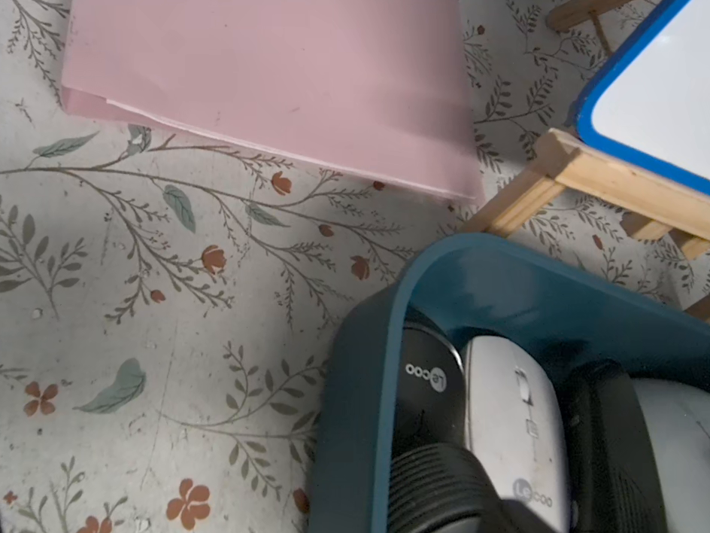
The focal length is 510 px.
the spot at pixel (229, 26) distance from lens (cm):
24
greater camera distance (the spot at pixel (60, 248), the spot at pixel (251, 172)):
spot at pixel (251, 172)
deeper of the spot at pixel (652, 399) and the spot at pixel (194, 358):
spot at pixel (652, 399)
